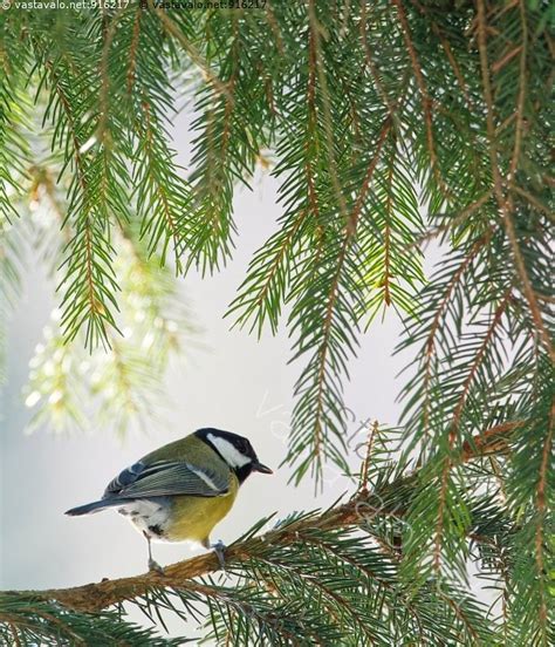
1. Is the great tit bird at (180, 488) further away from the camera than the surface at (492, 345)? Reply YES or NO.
YES.
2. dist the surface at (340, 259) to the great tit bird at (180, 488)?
39.1 centimetres.
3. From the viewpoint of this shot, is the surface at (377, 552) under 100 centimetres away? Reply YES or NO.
YES.
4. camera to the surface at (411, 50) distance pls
56.4 centimetres.
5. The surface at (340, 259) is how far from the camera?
56.8 centimetres.
